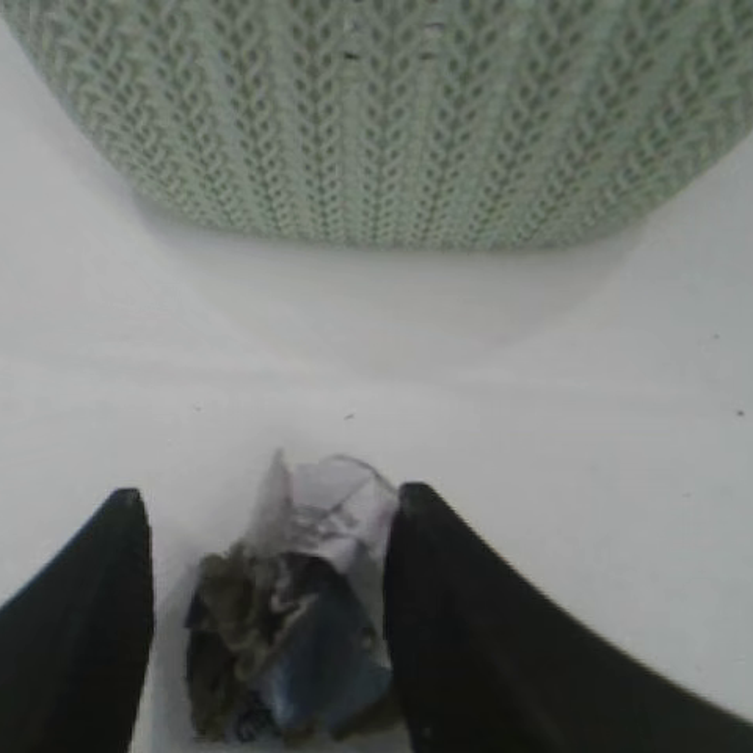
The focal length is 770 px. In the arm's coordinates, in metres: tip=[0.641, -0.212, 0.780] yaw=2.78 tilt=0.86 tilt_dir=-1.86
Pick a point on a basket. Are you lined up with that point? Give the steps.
Basket: at (447, 124)
Spot straight below the gripper: (268, 526)
Gap right in the image ~ 0.031 m
Gap up in the image ~ 0.052 m
Image right, in the arm's axes = (cos(yaw), sin(yaw)) = (cos(2.78), sin(2.78)) = (-0.935, 0.354)
Image up, in the arm's axes = (-sin(yaw), cos(yaw)) = (-0.354, -0.935)
Move = gap right * image right + gap up * image up = 0.031 * (-0.935, 0.354) + 0.052 * (-0.354, -0.935) = (-0.047, -0.038) m
New position = tip + move = (0.641, -0.212) + (-0.047, -0.038) = (0.594, -0.250) m
Length of the move = sqrt((-0.047)**2 + (-0.038)**2) = 0.060 m
Lined up (within 0.02 m)? 0.060 >= 0.02, so no
